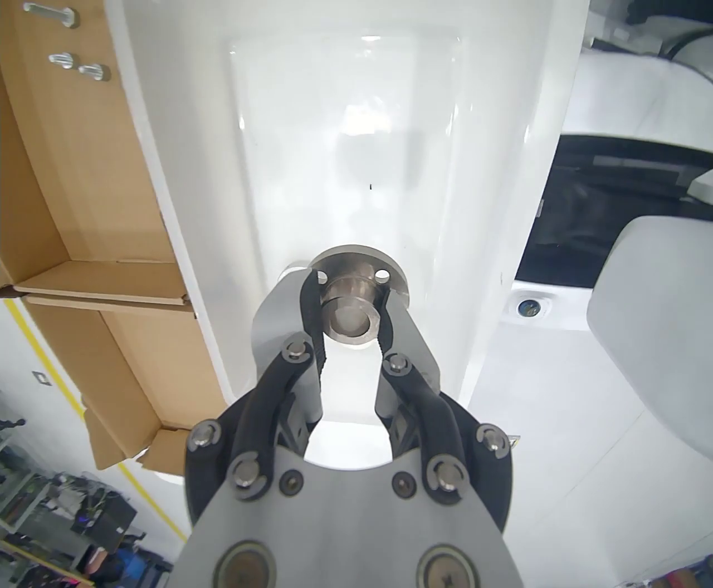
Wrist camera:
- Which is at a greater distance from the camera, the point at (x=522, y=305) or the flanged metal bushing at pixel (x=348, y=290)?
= point at (x=522, y=305)
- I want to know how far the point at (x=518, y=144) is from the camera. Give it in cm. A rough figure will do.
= 20
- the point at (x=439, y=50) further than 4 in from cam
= yep
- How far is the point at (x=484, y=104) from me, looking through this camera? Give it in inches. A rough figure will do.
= 7
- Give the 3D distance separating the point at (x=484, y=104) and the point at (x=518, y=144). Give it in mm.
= 41
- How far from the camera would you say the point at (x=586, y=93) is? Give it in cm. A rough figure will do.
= 43
